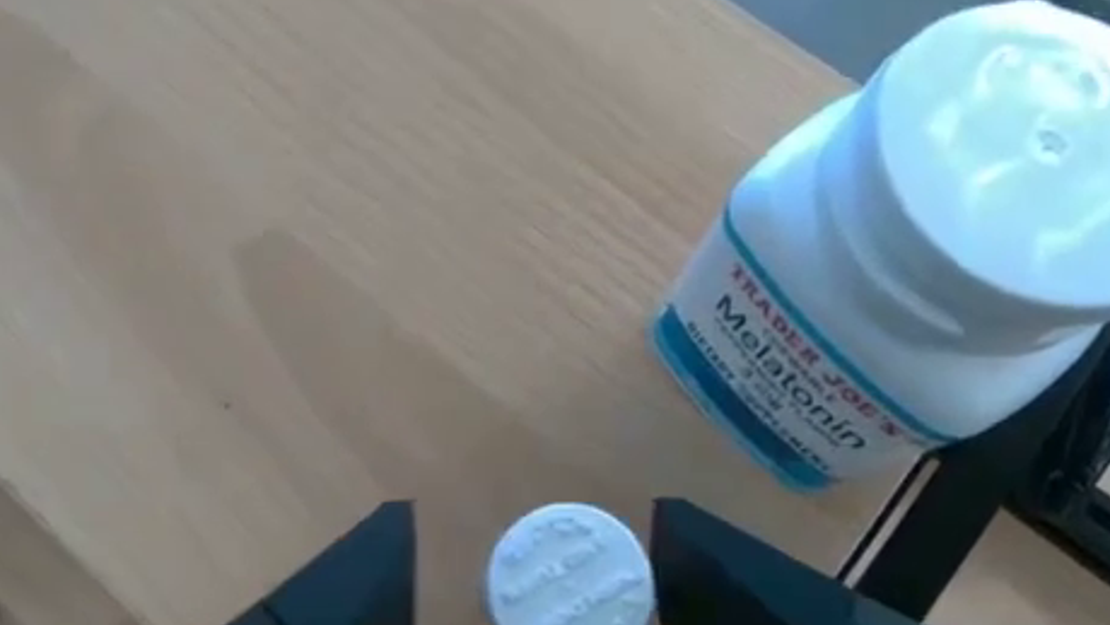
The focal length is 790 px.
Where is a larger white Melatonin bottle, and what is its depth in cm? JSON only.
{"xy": [939, 203], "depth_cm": 8.4}
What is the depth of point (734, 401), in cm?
14.5
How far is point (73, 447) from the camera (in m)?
0.16
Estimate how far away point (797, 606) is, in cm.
7.3
